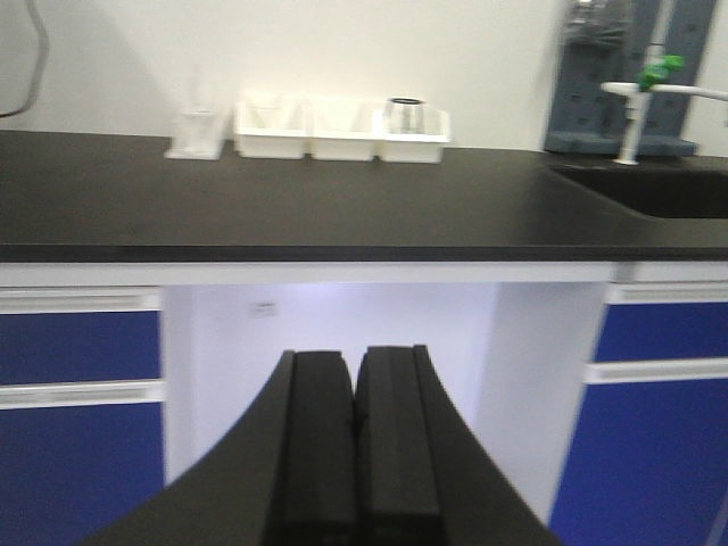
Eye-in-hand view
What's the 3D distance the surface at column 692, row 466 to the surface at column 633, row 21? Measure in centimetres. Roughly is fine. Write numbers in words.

one hundred two centimetres

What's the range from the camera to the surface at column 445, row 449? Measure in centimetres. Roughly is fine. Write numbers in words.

nine centimetres

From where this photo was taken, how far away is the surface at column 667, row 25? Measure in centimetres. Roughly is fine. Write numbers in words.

one hundred forty-two centimetres

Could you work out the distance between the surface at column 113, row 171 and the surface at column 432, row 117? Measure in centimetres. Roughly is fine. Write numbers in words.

seventy-two centimetres

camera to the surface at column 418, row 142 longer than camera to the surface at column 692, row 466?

yes

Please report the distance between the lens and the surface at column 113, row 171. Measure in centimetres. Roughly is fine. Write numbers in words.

one hundred three centimetres

